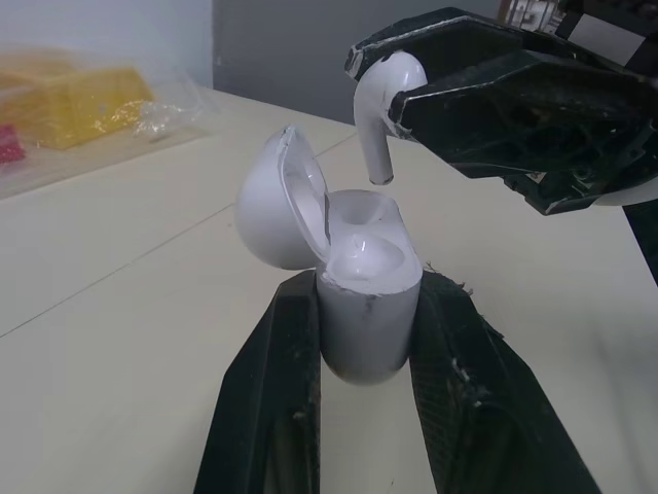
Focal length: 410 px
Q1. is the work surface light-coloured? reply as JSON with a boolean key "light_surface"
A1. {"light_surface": true}

Q2. Point (108,72) is further than point (345,338) by how much?
A2. Point (108,72) sits 16.5 inches further back.

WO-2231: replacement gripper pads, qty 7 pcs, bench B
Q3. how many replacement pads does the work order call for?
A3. It calls for 7 pcs.

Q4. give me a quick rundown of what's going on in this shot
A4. Dark gripper fingers at the bottom hold an open white earbud case, while a second dark gripper at the upper right holds a white earbud just above it. They're over a pale tabletop with a thin seam. A clear plastic bag with something yellow and a bit of pink sits at the back left.

Q5. From the camera's point of view, is point (377,364) more than 1.8 inches away? (yes/no)
A5. Yes.

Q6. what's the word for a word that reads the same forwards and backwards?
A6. a palindrome

Q7. Which of the white earbud case at (367,309) and point (70,120) is at the greater distance from the camera?
A7. The more distant is point (70,120).

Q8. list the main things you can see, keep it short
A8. earbud case, earbud, two grippers, plastic bag, table

